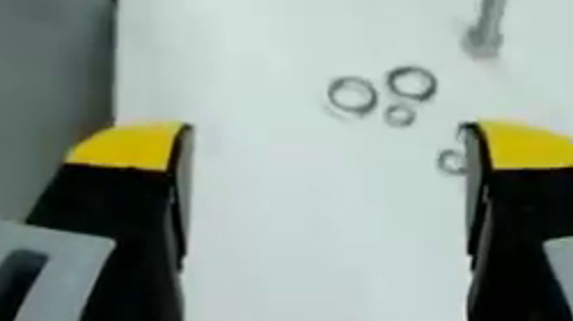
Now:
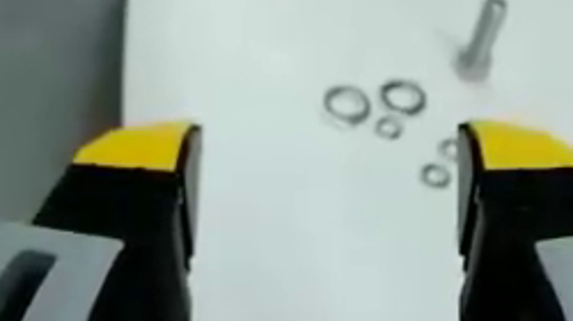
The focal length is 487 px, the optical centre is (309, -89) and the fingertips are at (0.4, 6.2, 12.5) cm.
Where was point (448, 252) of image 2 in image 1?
[458, 247]
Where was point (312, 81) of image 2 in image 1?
[316, 74]
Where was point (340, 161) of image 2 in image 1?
[348, 151]
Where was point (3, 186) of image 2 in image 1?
out of view
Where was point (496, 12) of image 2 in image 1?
out of view
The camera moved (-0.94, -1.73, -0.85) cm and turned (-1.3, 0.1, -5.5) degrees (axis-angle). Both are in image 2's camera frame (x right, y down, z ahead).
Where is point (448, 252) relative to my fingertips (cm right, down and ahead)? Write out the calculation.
Same point in image 1: (458, 247)
Lens distortion: too large to triangulate
Estimated depth ≈ 21.1 cm
Right of the camera ≈ 7.6 cm
Down from the camera ≈ 18.7 cm
Offset = (right, down, depth) − fingertips = (7.6, 18.7, 21.1) − (0.4, 6.2, 12.5) = (7.2, 12.5, 8.6) cm
If I closed now, would that point be between the fingertips? no
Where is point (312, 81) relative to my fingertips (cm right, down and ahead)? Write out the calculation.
Same point in image 1: (316, 74)
Lens distortion: too large to triangulate
Estimated depth ≈ 33.1 cm
Right of the camera ≈ 0.2 cm
Down from the camera ≈ 12.1 cm
Offset = (right, down, depth) − fingertips = (0.2, 12.1, 33.1) − (0.4, 6.2, 12.5) = (-0.2, 5.9, 20.6) cm
If I closed now, would that point be between the fingertips? no
